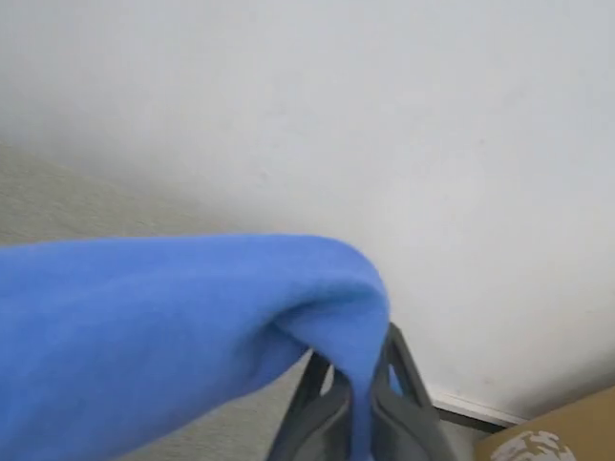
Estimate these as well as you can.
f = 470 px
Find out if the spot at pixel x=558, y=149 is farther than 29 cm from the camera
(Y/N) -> Y
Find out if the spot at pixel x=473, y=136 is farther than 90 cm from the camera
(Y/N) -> N
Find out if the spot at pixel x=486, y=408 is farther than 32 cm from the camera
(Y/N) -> Y
